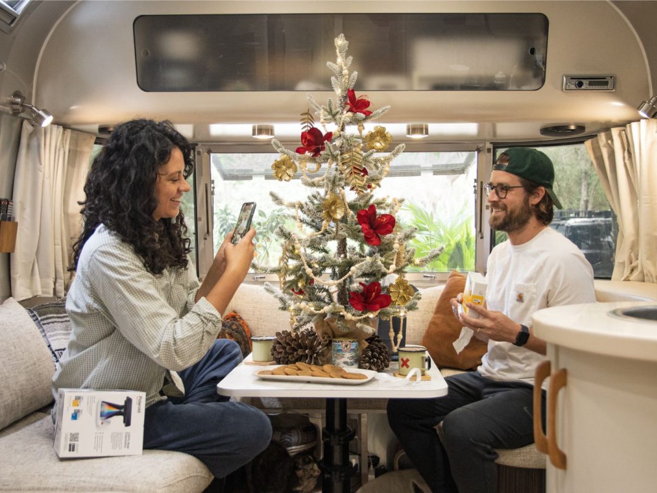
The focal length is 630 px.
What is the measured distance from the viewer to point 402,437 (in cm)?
253

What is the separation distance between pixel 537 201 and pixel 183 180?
1.35m

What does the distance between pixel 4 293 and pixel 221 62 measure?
63.2 inches

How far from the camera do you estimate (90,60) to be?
3.37 metres

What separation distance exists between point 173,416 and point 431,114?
213cm

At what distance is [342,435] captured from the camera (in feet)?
7.37

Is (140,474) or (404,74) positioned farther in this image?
(404,74)

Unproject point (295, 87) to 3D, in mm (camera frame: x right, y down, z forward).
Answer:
(-178, -852, 3396)

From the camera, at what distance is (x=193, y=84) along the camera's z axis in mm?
3407

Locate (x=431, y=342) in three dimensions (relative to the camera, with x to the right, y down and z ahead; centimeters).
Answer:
(54, 50, 331)

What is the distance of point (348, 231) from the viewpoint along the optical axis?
217 cm

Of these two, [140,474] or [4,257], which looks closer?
[140,474]

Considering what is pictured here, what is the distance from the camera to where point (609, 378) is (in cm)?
106

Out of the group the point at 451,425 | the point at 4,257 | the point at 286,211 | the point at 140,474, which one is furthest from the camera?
the point at 286,211

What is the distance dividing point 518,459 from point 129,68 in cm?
268

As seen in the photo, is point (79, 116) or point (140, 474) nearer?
point (140, 474)

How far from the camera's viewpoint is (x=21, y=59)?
10.4 feet

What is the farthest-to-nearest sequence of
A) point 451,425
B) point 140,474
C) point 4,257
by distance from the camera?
1. point 4,257
2. point 451,425
3. point 140,474

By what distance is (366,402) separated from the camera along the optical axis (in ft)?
10.2

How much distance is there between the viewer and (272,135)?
3.65 metres

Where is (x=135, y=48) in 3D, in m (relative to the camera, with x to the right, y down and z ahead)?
(-1.03, -1.05, 3.37)

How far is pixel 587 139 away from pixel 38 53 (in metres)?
3.05

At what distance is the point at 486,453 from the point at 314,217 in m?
1.00
